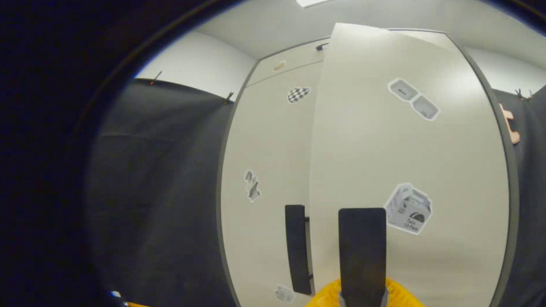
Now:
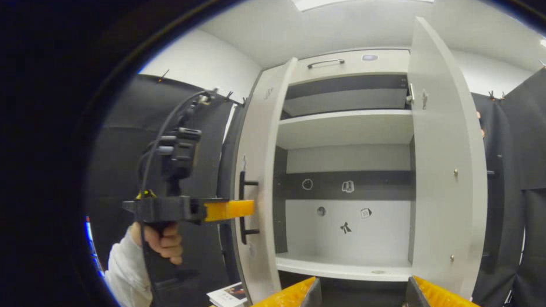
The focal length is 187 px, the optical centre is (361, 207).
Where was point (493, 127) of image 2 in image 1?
[526, 128]
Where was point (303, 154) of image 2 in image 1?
hidden
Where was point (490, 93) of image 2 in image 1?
[518, 92]
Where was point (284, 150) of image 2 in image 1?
hidden
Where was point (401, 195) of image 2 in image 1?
hidden
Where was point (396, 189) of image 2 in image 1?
hidden
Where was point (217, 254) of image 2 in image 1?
[221, 273]
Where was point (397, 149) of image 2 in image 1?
hidden
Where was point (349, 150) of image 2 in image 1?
hidden
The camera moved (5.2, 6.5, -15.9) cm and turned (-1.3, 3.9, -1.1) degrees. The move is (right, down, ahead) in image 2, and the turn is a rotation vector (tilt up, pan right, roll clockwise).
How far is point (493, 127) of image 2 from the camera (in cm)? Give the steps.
In image 1: (526, 128)
Lens distortion: too large to triangulate
Estimated depth ≈ 81.6 cm
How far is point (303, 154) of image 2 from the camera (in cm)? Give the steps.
In image 1: hidden, so can't triangulate
Estimated depth ≈ 69.6 cm
